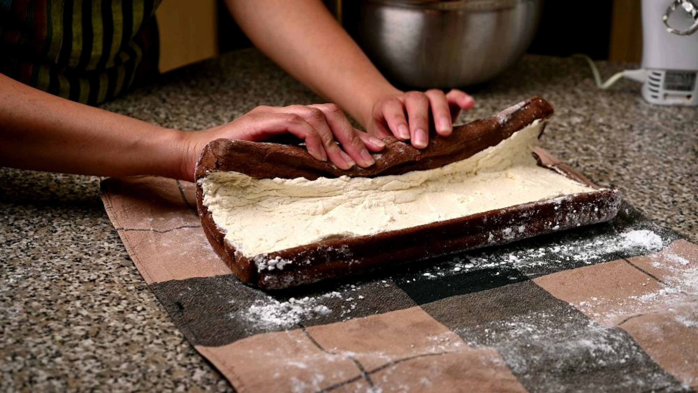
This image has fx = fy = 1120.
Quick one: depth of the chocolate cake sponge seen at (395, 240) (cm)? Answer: 92 centimeters
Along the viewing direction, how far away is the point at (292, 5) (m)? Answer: 1.28 meters
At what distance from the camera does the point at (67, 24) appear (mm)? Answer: 1153 millimeters
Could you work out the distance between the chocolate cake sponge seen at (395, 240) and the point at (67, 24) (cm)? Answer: 46 centimeters
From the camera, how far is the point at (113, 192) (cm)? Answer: 105 centimeters
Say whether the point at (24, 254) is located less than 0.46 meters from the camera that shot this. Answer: no
